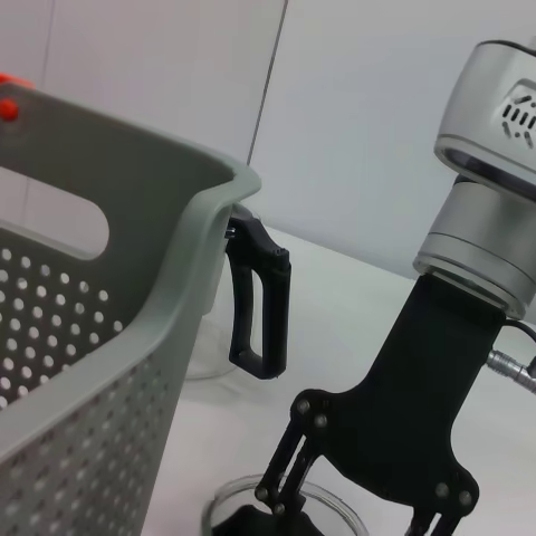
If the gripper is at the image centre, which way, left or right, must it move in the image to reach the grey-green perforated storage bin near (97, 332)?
left
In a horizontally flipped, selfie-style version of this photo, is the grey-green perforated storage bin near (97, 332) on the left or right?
right
